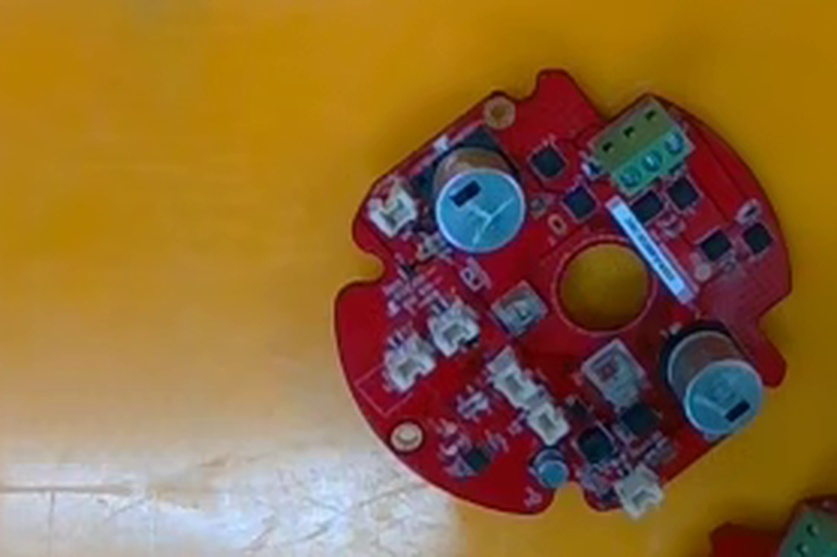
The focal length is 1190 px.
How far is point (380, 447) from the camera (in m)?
0.257
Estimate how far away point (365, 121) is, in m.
0.230
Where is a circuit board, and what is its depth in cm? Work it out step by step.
Location: (489, 377)
Opposite edges: (396, 451), (728, 148)
Apparent size = sqrt((728 - 396)^2 + (451 - 148)^2) = 449 px
Physical size: about 9.0 cm
Depth = focal length * physical size / apparent size = 1190 * 9.0 / 449 = 23.9 cm
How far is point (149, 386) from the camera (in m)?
0.248
